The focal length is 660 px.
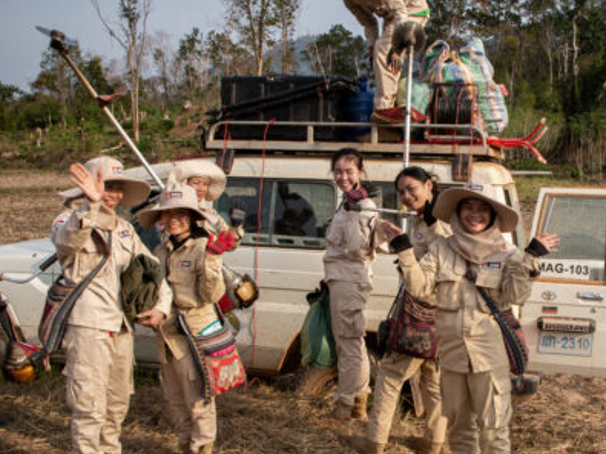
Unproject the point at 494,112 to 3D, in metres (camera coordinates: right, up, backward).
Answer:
(1.42, 0.85, -4.76)

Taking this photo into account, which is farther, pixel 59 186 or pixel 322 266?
pixel 59 186

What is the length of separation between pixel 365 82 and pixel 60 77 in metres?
41.2

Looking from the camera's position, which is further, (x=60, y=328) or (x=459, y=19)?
(x=459, y=19)

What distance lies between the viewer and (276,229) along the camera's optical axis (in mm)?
5106

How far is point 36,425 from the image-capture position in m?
4.99

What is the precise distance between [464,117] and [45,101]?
40.2m

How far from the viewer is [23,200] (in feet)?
61.2

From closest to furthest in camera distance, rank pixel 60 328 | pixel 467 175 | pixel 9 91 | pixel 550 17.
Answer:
pixel 60 328, pixel 467 175, pixel 550 17, pixel 9 91

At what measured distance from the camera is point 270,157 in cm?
519

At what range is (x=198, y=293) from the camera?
13.0 ft

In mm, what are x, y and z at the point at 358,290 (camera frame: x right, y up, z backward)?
(387, -438, -4498)

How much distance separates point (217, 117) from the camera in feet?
18.3

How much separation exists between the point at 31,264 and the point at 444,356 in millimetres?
3776

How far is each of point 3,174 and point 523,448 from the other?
86.6ft

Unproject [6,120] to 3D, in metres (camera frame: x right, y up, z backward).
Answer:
(-16.45, 5.97, -39.54)

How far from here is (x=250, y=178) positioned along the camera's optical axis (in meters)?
5.17

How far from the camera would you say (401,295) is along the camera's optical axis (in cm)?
409

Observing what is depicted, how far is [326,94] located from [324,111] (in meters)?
0.13

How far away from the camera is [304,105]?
532 centimetres

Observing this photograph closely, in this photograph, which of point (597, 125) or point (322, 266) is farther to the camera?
point (597, 125)

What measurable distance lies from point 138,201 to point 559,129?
22278 millimetres

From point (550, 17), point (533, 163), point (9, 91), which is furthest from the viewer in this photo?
point (9, 91)
